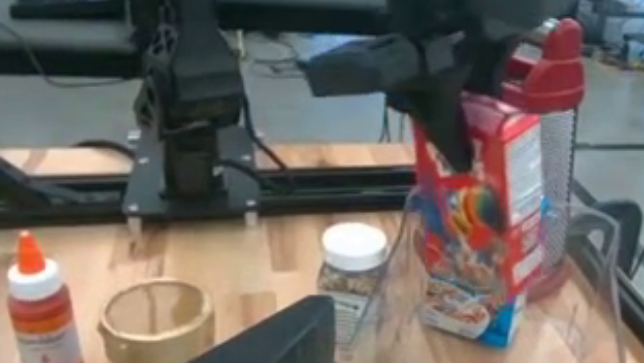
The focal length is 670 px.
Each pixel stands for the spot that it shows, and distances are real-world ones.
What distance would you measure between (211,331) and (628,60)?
14.702 feet

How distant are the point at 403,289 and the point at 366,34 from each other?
2.072 ft

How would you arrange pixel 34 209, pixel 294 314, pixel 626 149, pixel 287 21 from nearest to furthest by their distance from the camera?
pixel 294 314 < pixel 34 209 < pixel 287 21 < pixel 626 149

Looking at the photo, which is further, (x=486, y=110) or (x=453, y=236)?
(x=453, y=236)

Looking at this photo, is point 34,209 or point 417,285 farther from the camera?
point 34,209

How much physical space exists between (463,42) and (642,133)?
325.0 cm

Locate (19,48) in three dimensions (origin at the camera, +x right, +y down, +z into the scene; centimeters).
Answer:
(-40.4, -18.1, 102.0)

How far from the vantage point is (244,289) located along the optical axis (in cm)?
59.4

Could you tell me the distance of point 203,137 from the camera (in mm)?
673

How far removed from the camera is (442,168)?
42.3 cm

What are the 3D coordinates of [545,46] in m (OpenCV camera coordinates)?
(0.173, -0.105, 0.500)

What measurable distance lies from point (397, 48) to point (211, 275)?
0.34 meters

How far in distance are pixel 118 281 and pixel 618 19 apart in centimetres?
458.4

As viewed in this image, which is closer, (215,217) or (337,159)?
(215,217)

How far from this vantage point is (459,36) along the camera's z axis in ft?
1.24

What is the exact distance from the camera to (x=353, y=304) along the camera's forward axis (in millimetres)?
464

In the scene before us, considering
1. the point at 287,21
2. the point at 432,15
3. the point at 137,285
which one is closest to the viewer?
the point at 432,15

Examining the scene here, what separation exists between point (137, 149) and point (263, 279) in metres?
0.26

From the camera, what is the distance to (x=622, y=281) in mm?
574

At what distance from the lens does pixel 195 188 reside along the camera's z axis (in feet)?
2.27

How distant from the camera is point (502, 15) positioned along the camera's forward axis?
1.151ft

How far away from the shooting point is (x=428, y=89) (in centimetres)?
37.4

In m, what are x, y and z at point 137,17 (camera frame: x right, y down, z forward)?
(-0.258, -0.236, 1.045)
